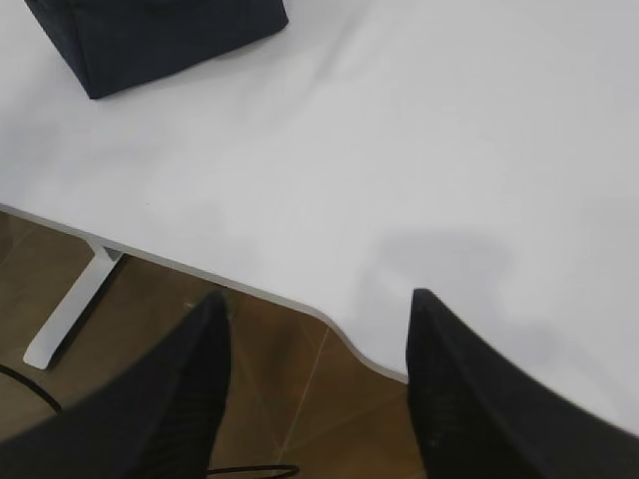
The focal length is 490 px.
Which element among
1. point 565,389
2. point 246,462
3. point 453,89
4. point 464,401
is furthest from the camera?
point 246,462

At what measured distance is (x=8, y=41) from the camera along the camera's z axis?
57.2 cm

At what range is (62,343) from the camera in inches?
45.75

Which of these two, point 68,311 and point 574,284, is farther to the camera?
point 68,311

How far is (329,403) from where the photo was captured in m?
1.19

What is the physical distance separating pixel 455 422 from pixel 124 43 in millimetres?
496

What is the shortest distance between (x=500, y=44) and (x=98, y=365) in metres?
1.06

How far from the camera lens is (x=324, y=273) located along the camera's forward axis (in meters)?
0.40

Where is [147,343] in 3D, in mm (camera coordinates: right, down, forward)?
(-406, 245, 1178)

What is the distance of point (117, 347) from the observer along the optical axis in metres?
1.17

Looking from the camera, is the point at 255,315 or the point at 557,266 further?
the point at 255,315

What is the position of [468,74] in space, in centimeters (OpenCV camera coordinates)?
(16.0, -17.7, 52.4)

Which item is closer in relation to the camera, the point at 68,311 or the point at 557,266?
the point at 557,266

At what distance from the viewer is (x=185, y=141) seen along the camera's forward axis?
1.582ft

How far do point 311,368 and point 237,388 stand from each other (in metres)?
0.18

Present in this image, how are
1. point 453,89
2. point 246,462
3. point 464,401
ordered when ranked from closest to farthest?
point 464,401, point 453,89, point 246,462

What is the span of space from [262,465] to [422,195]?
89.0cm

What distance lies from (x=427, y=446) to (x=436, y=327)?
26 mm

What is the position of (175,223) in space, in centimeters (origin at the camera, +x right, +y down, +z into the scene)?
(-12.5, -1.4, 42.9)

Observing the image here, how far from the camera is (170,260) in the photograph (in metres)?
0.41

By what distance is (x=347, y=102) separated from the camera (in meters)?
0.51

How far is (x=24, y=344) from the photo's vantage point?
117.7 cm

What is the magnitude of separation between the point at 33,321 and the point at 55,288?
0.09 metres
